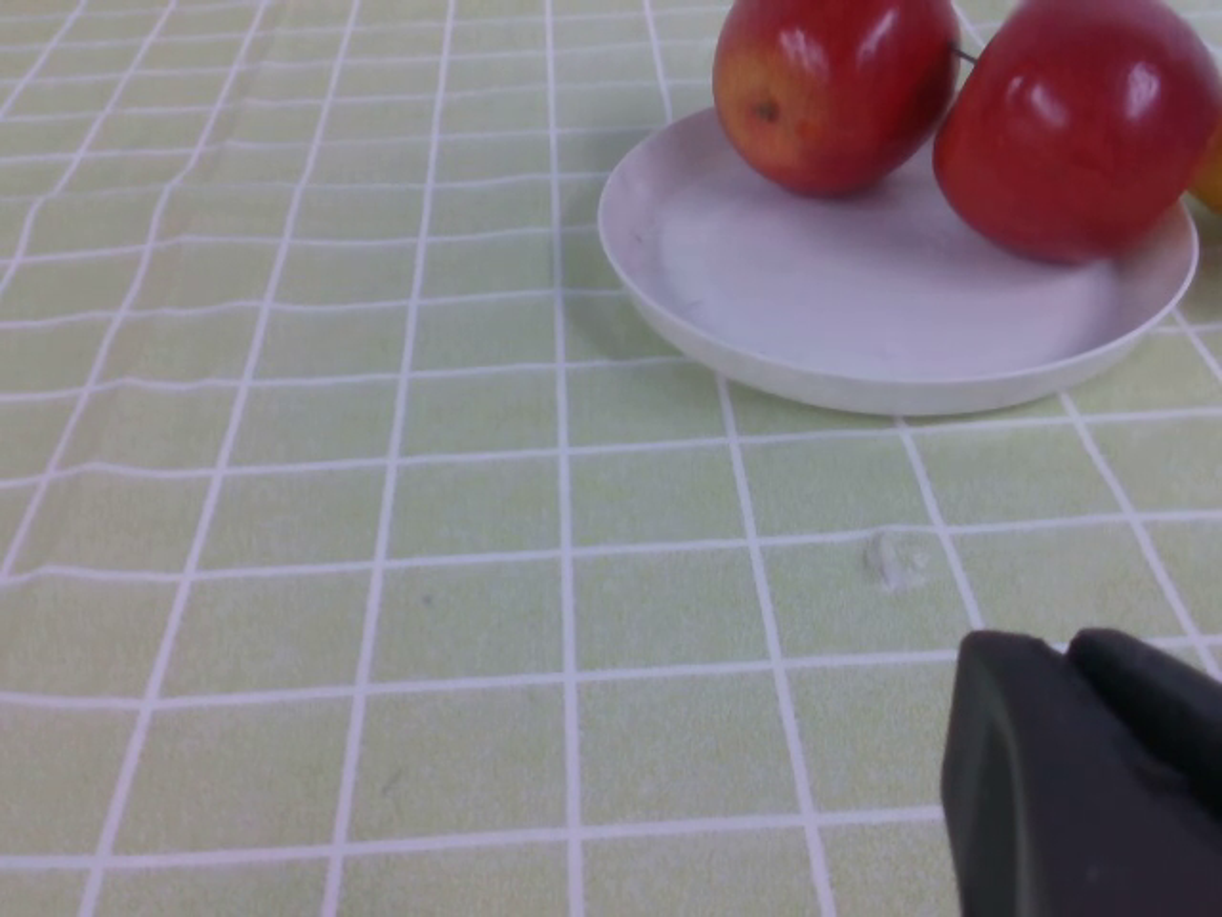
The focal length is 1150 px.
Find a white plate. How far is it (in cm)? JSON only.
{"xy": [802, 285], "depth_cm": 37.7}
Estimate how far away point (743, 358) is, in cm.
32.2
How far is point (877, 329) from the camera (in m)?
0.357
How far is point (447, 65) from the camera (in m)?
0.526
